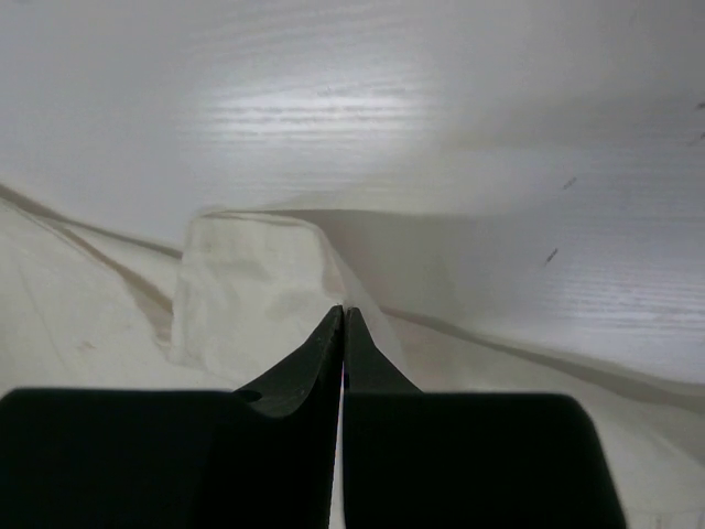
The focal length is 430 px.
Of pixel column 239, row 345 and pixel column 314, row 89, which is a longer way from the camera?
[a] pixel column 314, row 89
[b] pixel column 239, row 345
b
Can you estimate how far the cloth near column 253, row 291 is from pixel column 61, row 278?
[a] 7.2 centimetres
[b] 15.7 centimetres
b
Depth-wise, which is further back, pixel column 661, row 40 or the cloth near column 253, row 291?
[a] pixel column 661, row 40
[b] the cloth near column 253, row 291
b
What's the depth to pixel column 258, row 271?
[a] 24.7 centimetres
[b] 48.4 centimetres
a
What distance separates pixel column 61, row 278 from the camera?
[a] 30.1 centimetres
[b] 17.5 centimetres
a
